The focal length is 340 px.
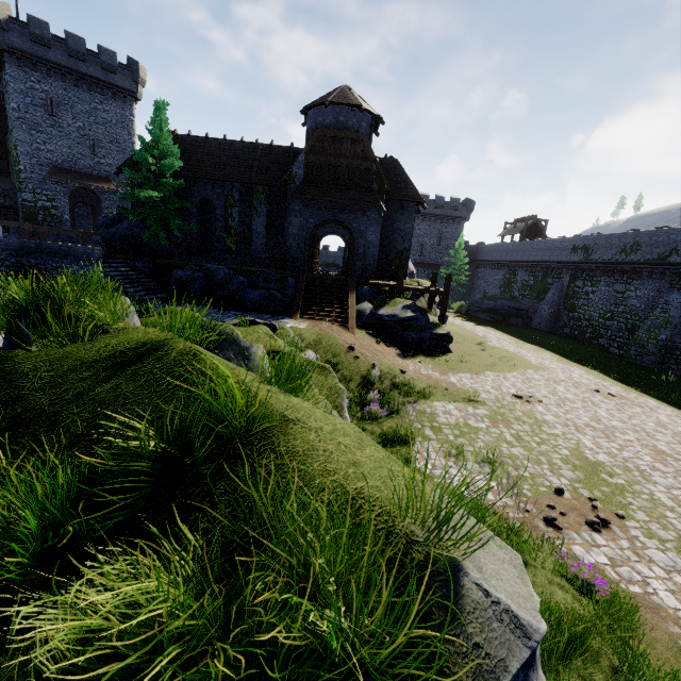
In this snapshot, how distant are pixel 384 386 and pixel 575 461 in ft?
22.4

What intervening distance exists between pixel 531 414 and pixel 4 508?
49.6 feet

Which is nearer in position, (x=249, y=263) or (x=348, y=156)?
(x=348, y=156)

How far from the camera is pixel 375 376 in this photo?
46.8 feet

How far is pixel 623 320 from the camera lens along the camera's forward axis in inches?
1164

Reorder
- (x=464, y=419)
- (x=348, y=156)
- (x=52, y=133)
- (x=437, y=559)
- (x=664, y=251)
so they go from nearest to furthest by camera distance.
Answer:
(x=437, y=559) → (x=464, y=419) → (x=348, y=156) → (x=664, y=251) → (x=52, y=133)

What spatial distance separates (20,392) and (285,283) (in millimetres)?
16597

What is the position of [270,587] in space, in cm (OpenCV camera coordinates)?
(-44, 156, 215)

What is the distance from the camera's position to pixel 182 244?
25594 mm

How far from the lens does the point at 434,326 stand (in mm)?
21156

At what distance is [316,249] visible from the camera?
111 ft

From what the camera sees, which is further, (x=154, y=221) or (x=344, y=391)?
(x=154, y=221)

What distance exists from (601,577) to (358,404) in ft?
26.3

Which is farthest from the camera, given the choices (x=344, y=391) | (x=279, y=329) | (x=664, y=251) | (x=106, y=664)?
(x=664, y=251)

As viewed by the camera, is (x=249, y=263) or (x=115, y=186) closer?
(x=249, y=263)

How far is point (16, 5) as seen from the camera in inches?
1155

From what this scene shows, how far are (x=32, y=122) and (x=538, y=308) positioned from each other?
177ft

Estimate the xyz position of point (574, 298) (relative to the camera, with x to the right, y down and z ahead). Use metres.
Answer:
(24.52, -4.41, 35.75)

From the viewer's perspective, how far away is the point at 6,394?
11.8ft

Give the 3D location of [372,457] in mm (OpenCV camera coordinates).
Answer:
(339, 1218, 3561)

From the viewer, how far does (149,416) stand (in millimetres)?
3418

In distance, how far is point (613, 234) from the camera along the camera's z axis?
3083 centimetres

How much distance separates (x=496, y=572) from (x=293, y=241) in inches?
886
